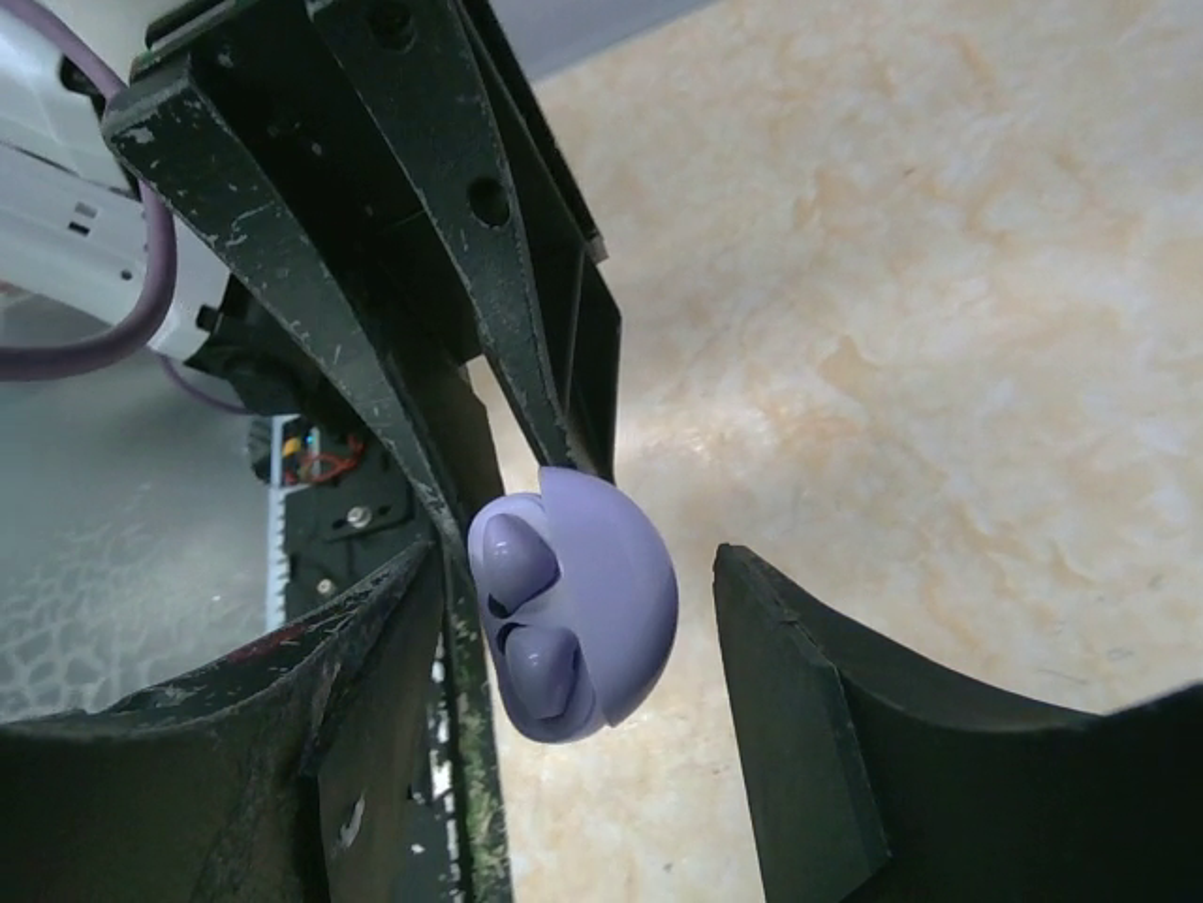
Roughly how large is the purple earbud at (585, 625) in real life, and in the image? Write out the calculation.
Actual span: about 4.6 cm
Endpoints: (546, 468), (610, 725)
Span in pixels = sqrt((610 - 546)^2 + (725 - 468)^2) = 265 px
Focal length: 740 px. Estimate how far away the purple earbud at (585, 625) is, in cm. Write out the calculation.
Depth = focal length * actual span / span in pixels = 740 * 4.6 / 265 = 12.8 cm
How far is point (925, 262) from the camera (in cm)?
42.1
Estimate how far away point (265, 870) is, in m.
0.07
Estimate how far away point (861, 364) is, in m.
0.41
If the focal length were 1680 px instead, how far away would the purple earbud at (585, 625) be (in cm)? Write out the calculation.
Depth = focal length * actual span / span in pixels = 1680 * 4.6 / 265 = 29.2 cm
